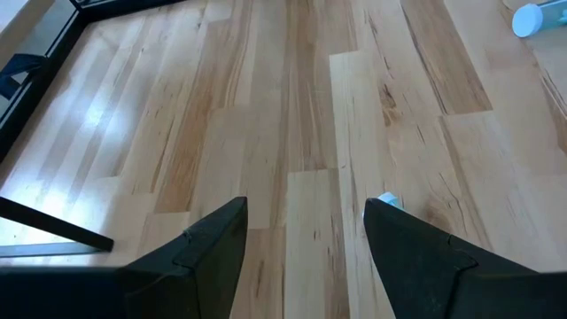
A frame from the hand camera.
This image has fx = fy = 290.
the depth at the surface at (319,93) (millimetres)? Return JSON. -> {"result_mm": 290}
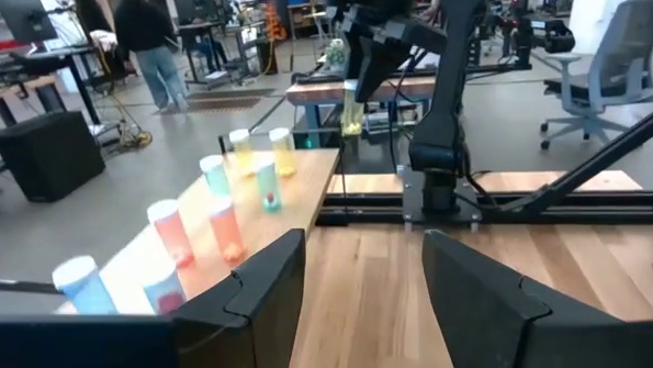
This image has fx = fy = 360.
the depth at the surface at (67,147) (millimetres)? Return JSON. -> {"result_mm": 2924}
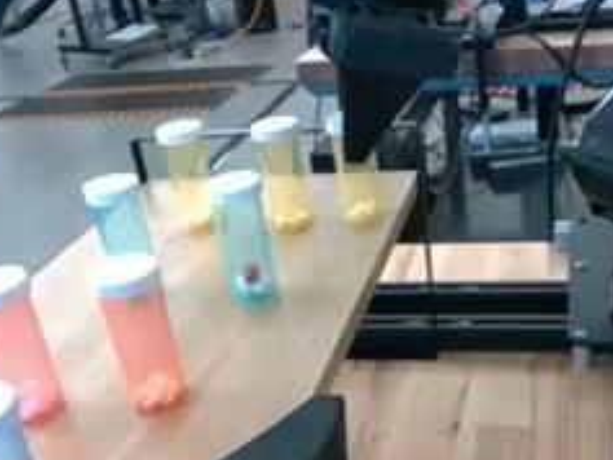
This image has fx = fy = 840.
the depth at the surface at (477,151) (millimetres)? Return JSON. -> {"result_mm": 2682}
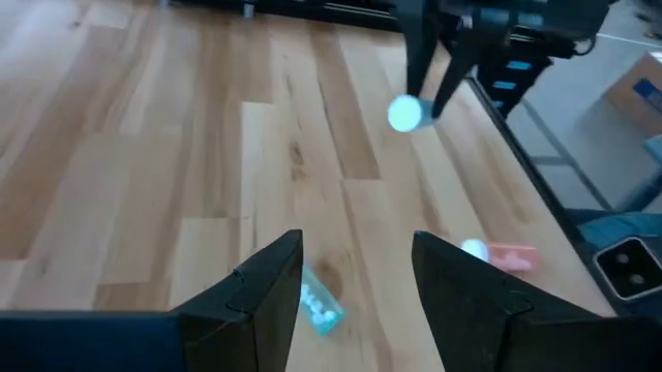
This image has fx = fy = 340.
the depth at the surface at (619,128) (millimetres)? Return JSON. -> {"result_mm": 2282}
